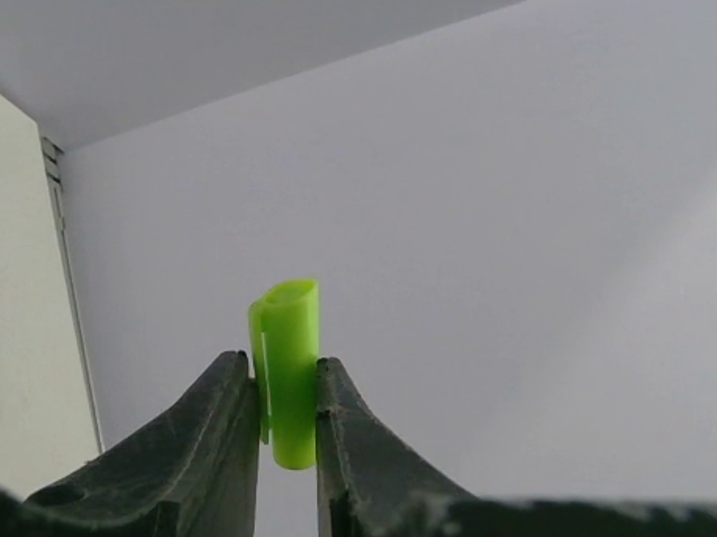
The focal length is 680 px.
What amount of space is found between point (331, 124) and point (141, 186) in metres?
0.27

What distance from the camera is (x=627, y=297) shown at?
826 mm

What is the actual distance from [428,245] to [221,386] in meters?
0.75

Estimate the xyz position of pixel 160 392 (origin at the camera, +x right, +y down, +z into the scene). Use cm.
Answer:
(-24.9, 15.6, 82.6)

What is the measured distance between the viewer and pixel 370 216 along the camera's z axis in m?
0.87

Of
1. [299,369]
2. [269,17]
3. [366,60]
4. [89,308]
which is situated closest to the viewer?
[299,369]

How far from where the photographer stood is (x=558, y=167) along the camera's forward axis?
2.853 ft

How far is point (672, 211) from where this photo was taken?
0.85 metres

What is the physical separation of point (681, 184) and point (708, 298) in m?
0.14

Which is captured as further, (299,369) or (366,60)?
(366,60)

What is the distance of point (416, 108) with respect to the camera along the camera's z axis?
0.90 metres

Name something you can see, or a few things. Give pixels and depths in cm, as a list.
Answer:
- bright green marker cap (288, 355): 13.7 cm

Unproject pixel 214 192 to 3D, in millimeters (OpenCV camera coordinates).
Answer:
(-192, -100, 892)

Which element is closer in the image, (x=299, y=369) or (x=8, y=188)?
(x=299, y=369)

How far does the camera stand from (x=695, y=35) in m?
0.90

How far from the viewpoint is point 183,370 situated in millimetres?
832

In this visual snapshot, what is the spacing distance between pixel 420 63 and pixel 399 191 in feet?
0.60

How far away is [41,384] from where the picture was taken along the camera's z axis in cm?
65.8
